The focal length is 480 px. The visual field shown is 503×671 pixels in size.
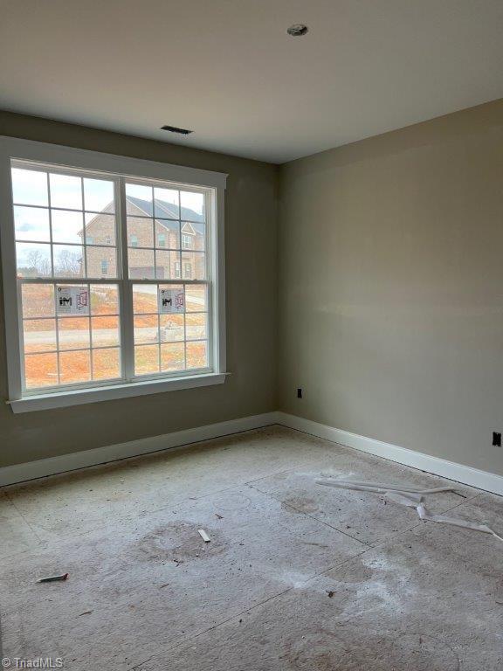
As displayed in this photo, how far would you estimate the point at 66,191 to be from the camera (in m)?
3.84

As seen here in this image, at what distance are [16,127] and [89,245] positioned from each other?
0.98m

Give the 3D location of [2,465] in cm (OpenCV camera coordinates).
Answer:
(-186, 97, 361)

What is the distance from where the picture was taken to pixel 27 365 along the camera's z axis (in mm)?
3740

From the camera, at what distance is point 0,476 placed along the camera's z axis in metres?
3.60

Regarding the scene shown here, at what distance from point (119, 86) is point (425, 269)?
8.41 ft

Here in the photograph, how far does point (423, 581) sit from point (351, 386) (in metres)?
2.19

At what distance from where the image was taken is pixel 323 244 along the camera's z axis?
4664 mm

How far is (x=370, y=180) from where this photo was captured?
4180 millimetres

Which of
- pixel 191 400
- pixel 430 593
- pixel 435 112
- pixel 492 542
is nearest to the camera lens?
pixel 430 593

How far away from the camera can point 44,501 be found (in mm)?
3379

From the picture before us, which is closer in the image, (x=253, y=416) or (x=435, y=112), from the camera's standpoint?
(x=435, y=112)

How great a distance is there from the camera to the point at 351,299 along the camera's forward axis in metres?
4.45

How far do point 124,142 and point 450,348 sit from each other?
10.2 ft

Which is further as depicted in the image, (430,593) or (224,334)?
(224,334)

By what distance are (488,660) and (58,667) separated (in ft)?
5.60

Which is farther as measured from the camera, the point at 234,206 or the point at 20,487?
the point at 234,206

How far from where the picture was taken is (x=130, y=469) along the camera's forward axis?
3941 millimetres

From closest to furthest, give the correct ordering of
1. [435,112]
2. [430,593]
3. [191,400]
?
[430,593]
[435,112]
[191,400]

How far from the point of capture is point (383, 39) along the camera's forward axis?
2.46 m

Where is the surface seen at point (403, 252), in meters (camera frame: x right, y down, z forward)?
(1.25, -0.69, 3.98)

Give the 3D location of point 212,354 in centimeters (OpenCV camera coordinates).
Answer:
(-38, 19, 479)

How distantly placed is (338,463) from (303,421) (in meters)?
0.96
